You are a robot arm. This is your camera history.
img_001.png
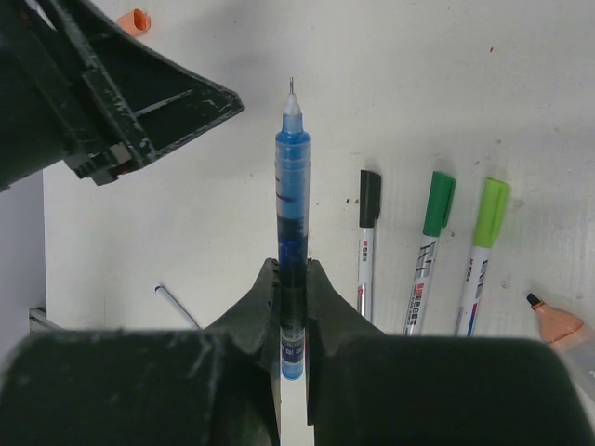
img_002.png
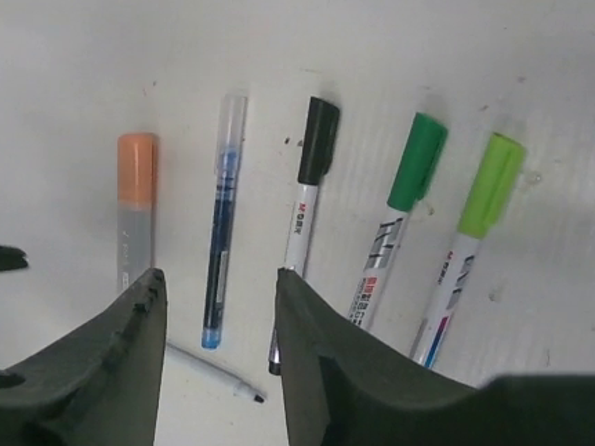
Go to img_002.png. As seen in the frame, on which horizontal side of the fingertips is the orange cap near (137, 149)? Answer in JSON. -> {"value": "left"}
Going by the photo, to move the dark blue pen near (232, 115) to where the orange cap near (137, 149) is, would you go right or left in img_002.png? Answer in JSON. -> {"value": "left"}
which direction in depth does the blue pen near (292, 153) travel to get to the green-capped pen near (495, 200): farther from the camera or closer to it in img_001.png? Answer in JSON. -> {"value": "farther"}
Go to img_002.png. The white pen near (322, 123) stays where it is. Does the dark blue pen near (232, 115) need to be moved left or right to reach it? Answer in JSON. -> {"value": "right"}
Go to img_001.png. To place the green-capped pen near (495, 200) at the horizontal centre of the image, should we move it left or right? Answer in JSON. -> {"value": "left"}
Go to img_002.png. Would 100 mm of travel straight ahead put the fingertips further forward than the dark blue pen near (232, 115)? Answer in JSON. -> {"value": false}
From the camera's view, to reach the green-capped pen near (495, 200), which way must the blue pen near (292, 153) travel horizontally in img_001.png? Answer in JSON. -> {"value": "right"}
